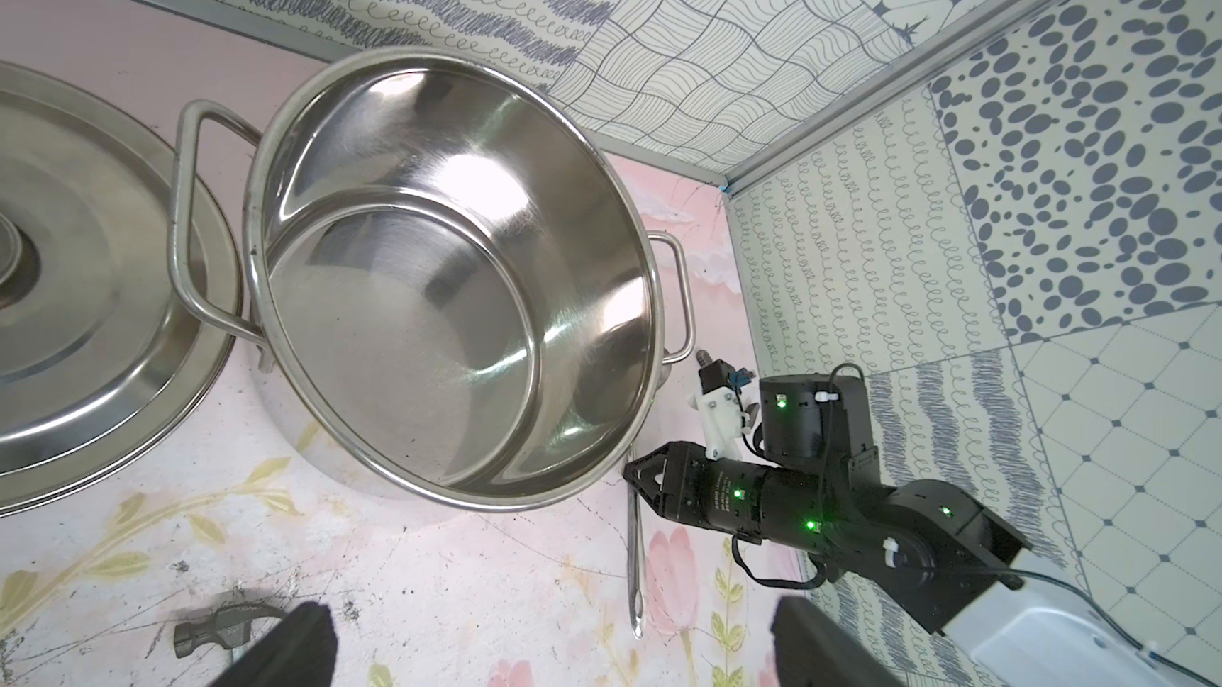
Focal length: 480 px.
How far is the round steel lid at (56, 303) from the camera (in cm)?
29.7
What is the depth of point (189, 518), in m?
0.308
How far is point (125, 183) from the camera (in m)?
0.322
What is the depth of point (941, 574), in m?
0.286
